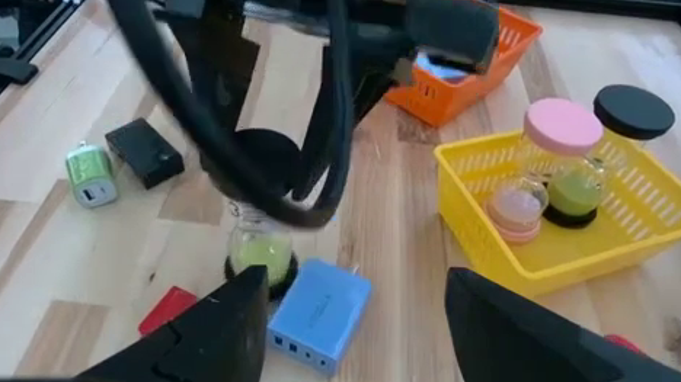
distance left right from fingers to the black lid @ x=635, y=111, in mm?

190 to the right

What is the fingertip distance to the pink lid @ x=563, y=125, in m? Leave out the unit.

0.228

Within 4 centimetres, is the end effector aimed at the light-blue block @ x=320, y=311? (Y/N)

N

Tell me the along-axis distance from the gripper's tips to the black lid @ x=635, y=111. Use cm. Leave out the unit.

20.0

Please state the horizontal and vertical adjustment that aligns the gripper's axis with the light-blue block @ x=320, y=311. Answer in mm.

6 to the left, then 98 down

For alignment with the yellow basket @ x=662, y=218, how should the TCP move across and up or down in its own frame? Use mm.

231 to the right, then 66 down

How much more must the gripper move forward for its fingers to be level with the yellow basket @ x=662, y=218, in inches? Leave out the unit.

8.1

